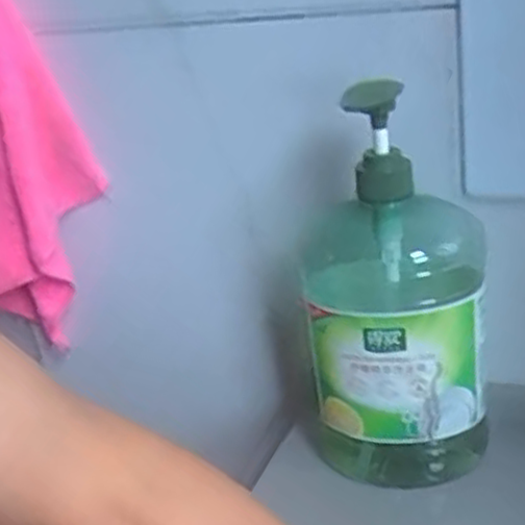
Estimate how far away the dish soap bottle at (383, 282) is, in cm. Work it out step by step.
Edge pixels: (393, 80), (397, 487)
Real size ≈ 28.4 cm
Size in the image = √((397 - 393)² + (487 - 80)²) = 407 px
Focal length ≈ 770 px
Distance = focal length × real size / size in the image = 770 × 28.4 / 407 = 53.7 cm
